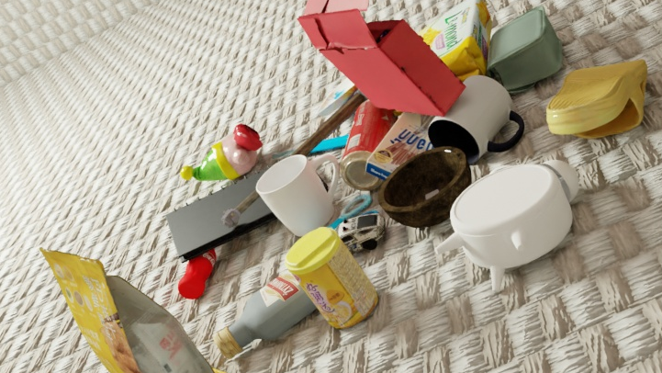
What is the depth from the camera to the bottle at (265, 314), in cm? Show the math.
Opposite edges: (218, 349), (302, 288)
Physical span across the view ~ 12.5 cm
Span in pixels = sqrt((302 - 218)**2 + (349 - 288)**2) = 104 px
Focal length ~ 840 px
Depth = focal length * physical span / span in pixels = 840 * 12.5 / 104 = 101.0 cm
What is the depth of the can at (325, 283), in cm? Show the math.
Opposite edges: (301, 236), (362, 321)
Physical span across the view ~ 11.7 cm
Span in pixels = sqrt((362 - 301)**2 + (321 - 236)**2) = 105 px
Depth = focal length * physical span / span in pixels = 840 * 11.7 / 105 = 93.6 cm
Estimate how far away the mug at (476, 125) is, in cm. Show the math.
Opposite edges: (492, 78), (434, 147)
Physical span across the view ~ 12.0 cm
Span in pixels = sqrt((492 - 434)**2 + (147 - 78)**2) = 90 px
Depth = focal length * physical span / span in pixels = 840 * 12.0 / 90 = 112.0 cm
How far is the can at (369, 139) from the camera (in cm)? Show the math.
Opposite edges: (374, 105), (355, 190)
Physical span across the view ~ 12.6 cm
Span in pixels = sqrt((374 - 355)**2 + (190 - 105)**2) = 87 px
Depth = focal length * physical span / span in pixels = 840 * 12.6 / 87 = 121.7 cm
